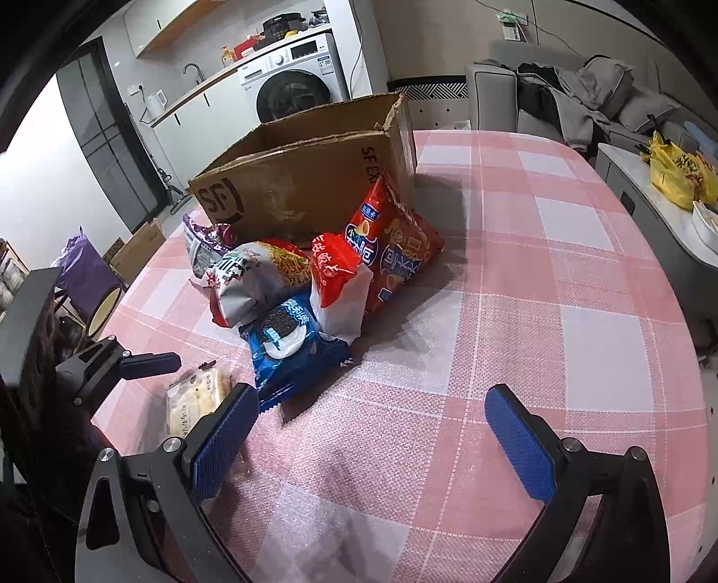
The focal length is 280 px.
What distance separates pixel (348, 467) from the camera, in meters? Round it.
I'd estimate 0.15m.
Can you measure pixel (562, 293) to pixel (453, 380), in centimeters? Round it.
My estimate is 13cm.
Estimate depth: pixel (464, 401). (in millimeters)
165mm from the camera.
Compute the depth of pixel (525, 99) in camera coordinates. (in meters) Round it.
I'd say 0.94m.
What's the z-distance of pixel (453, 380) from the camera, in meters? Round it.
Its depth is about 0.18m.
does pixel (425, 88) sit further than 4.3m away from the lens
No.
